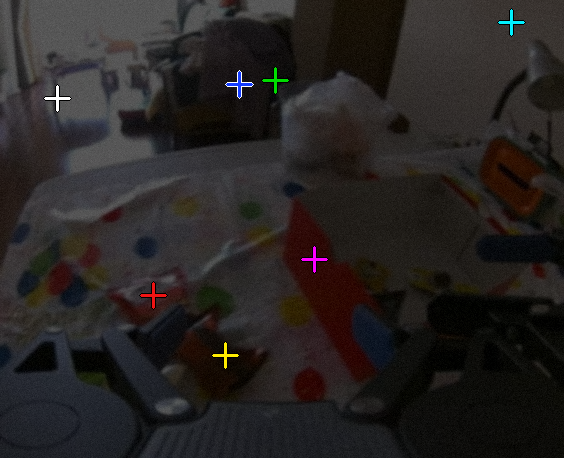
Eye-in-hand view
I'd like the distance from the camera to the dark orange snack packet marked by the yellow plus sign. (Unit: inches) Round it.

12

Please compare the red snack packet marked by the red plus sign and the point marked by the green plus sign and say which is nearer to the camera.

red snack packet marked by the red plus sign

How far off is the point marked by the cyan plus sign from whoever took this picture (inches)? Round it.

29

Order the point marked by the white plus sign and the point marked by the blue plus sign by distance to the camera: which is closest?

point marked by the blue plus sign

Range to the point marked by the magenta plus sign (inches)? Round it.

15

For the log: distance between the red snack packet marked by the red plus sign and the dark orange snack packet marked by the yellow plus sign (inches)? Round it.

5

